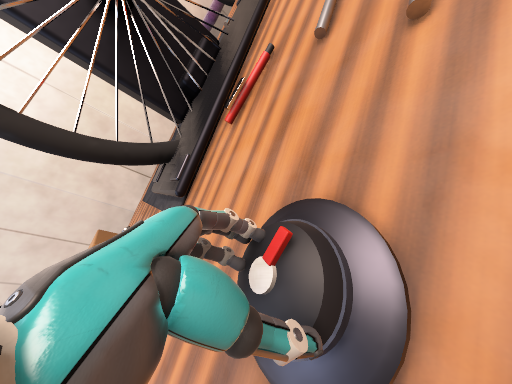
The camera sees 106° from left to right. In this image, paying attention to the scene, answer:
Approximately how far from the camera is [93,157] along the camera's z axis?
43.8cm

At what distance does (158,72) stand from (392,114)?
2.282 ft

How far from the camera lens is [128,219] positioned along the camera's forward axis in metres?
1.497

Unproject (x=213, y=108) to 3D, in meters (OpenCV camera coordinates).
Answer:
(-0.091, -0.179, 0.412)

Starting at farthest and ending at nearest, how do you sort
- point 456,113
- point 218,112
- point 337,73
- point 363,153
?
point 218,112, point 337,73, point 363,153, point 456,113

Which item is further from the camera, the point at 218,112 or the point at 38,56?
the point at 38,56

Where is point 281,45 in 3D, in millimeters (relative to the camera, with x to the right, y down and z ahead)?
(44, -250, 329)

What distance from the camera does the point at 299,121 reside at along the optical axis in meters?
0.207

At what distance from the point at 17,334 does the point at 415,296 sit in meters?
0.128

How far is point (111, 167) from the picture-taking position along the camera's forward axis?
1.425m

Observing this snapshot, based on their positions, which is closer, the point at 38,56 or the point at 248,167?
the point at 248,167

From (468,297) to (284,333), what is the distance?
0.248 ft

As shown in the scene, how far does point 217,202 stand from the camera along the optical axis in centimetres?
27.9

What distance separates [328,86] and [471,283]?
184 millimetres

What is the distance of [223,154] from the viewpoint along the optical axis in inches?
13.17

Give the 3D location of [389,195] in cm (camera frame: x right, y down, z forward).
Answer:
(7.8, 0.2, 11.3)

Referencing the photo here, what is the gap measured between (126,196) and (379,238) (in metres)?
1.745

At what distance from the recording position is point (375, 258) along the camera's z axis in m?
0.098

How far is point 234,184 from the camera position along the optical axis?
0.858ft

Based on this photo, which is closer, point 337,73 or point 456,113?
point 456,113

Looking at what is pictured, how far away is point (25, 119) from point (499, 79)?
25.19 inches

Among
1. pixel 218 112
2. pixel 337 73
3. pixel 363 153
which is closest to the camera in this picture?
pixel 363 153

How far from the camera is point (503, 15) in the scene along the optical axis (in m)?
0.105
